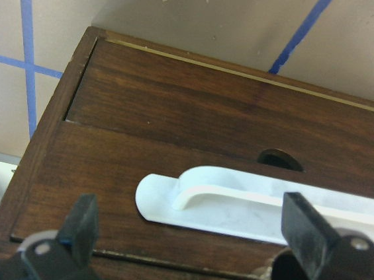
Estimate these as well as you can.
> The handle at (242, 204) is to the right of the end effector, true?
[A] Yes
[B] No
A
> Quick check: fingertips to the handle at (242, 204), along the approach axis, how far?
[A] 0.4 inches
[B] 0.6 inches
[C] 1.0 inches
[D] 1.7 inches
C
